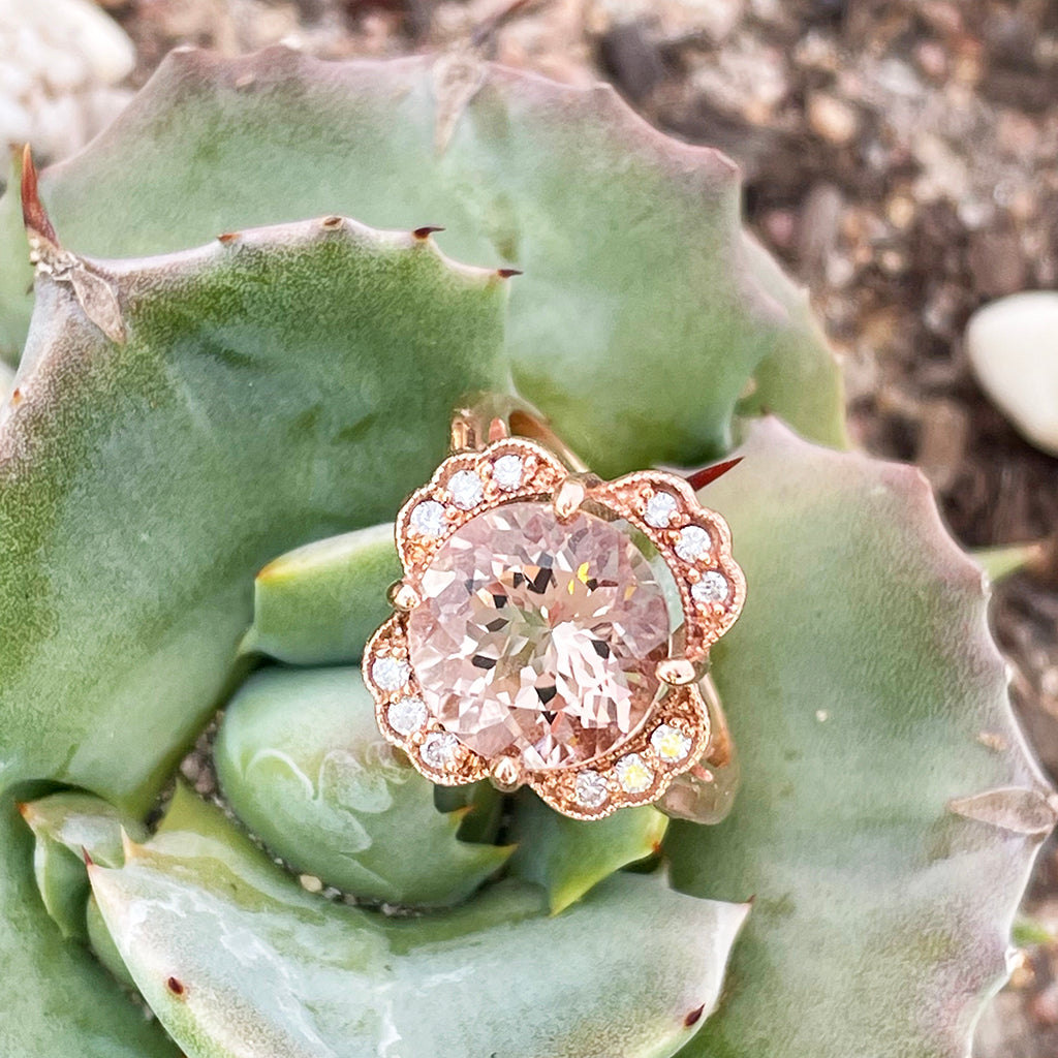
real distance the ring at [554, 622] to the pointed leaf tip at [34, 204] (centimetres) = 2
